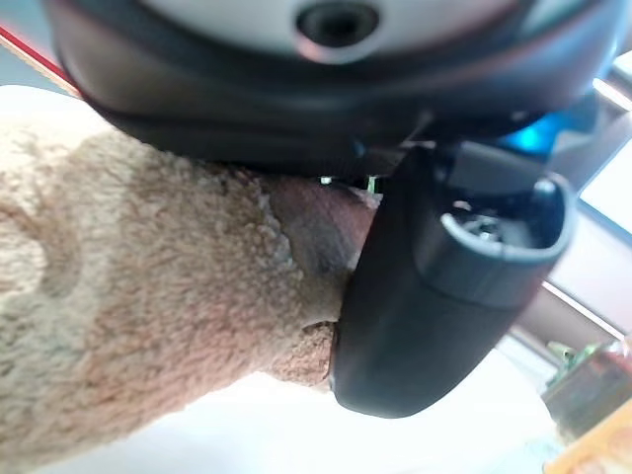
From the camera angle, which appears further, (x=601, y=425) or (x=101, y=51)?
(x=601, y=425)

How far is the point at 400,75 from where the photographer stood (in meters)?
0.048

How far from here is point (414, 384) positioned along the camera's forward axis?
0.073 metres

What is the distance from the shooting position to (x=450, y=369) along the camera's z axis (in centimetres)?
6.8

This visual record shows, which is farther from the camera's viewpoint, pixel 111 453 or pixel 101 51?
pixel 111 453

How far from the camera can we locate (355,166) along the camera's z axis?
7.2cm

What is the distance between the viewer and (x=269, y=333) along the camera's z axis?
0.077 meters

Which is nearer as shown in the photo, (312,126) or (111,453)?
(312,126)

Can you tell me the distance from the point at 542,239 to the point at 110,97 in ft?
0.264

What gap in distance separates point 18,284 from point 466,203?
0.264 feet

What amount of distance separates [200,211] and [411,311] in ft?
0.167

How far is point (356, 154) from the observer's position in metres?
0.066

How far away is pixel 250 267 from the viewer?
73 mm

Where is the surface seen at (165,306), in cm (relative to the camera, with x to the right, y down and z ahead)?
(-3.4, 1.2, 6.3)

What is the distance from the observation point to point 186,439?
0.125 metres

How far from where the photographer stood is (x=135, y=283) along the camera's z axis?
0.060 meters

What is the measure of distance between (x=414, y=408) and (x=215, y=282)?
5.9cm

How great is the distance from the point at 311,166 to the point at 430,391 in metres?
0.062

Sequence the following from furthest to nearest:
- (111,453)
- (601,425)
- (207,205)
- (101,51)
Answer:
(601,425)
(111,453)
(207,205)
(101,51)

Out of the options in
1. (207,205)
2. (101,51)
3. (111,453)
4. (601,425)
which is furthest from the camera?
(601,425)

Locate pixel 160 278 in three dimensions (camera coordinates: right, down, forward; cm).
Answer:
(-3.5, 0.6, 6.2)

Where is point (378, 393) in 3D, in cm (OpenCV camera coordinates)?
(1.3, 3.7, 7.7)

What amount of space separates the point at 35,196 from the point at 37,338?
2.6 centimetres
